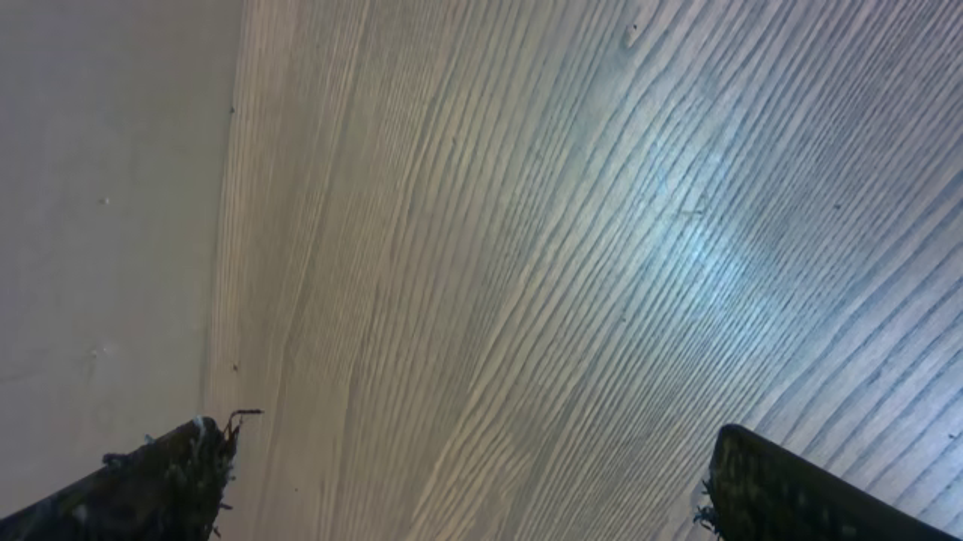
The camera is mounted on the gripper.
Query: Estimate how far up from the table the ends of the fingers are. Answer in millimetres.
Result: approx. 226 millimeters
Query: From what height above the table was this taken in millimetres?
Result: approx. 295 millimeters
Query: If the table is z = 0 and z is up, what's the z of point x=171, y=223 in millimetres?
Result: approx. 53 millimeters
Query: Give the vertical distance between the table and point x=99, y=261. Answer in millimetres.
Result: approx. 119 millimeters
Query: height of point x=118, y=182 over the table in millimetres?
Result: approx. 103 millimeters
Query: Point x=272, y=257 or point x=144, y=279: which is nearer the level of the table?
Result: point x=272, y=257
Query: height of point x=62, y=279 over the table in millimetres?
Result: approx. 151 millimeters
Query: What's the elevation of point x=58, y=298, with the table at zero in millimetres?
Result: approx. 154 millimeters
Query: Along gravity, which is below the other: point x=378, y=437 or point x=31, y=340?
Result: point x=378, y=437
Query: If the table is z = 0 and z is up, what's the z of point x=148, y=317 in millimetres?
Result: approx. 72 millimeters
